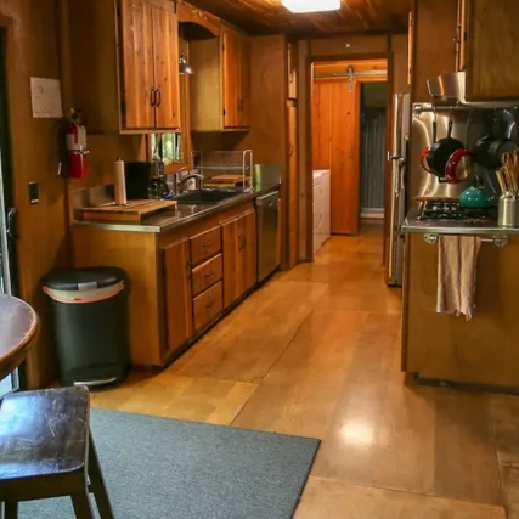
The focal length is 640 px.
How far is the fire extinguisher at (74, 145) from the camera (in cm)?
369.1
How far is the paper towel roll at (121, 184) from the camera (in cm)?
409.8
